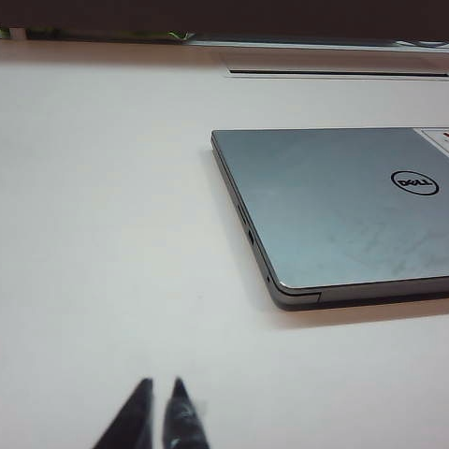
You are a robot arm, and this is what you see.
- What's the approach-axis offset to the laptop from the fingertips, in inches? Digits only.
= 9.1
- How much farther forward along the tool axis is the dark oval logo than the fingertips, in inches? Digits only.
= 11.3
- The gripper needs to line up with the laptop; what side-to-side move does that take, in inches? Digits only. Use signs: + is right.
= 5.3
- how much do we shift the wrist sideways to center the fingers on the dark oval logo
Answer in inches. Digits only. Count right as positive.
= 7.7
